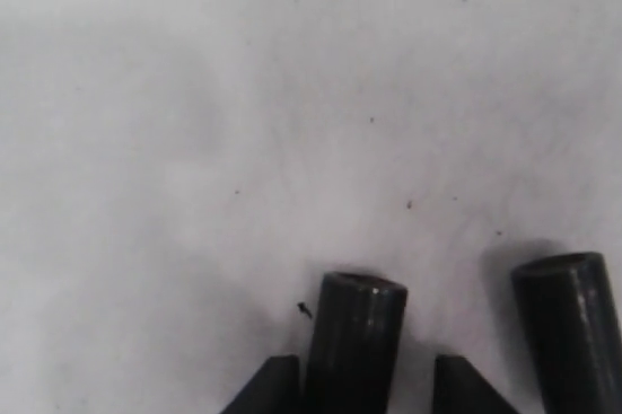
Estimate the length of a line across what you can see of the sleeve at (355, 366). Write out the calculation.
True size ≈ 1.7 cm
Opposite edges: (307, 357), (393, 373)
Apparent size = √((393 − 307)² + (373 − 357)²) = 87 px
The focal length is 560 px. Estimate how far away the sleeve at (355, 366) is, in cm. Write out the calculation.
Depth = focal length × true size ÷ apparent size = 560 × 1.7 ÷ 87 = 10.9 cm
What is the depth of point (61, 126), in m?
0.12
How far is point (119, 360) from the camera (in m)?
0.12
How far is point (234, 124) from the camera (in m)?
0.12
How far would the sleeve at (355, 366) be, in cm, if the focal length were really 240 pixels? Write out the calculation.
Depth = focal length × true size ÷ apparent size = 240 × 1.7 ÷ 87 = 4.7 cm
